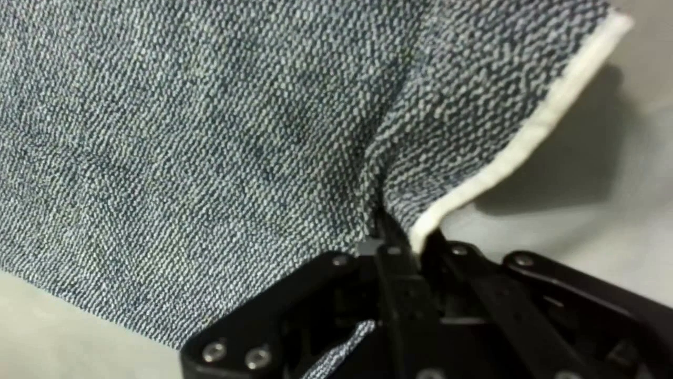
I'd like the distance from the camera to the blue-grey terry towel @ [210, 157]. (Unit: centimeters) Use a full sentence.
From the lens, the blue-grey terry towel @ [210, 157] is about 19.2 centimetres away.

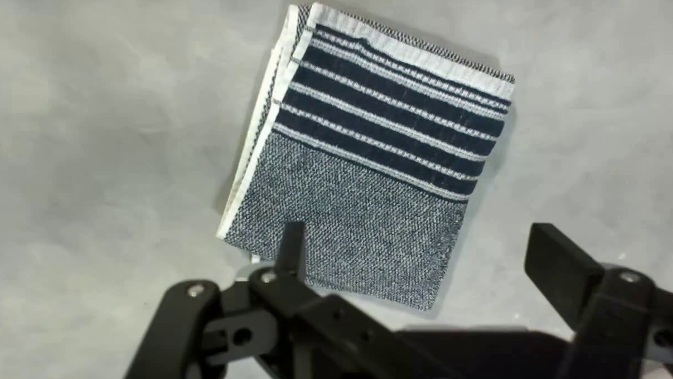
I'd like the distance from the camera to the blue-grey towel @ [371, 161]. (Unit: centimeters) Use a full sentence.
From the lens, the blue-grey towel @ [371, 161] is about 39.1 centimetres away.

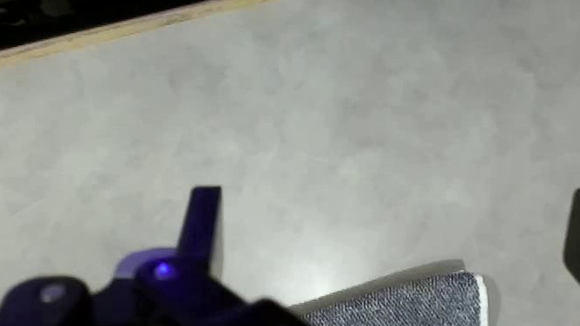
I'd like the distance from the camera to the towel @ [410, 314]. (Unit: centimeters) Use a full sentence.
From the lens, the towel @ [410, 314] is about 58.4 centimetres away.

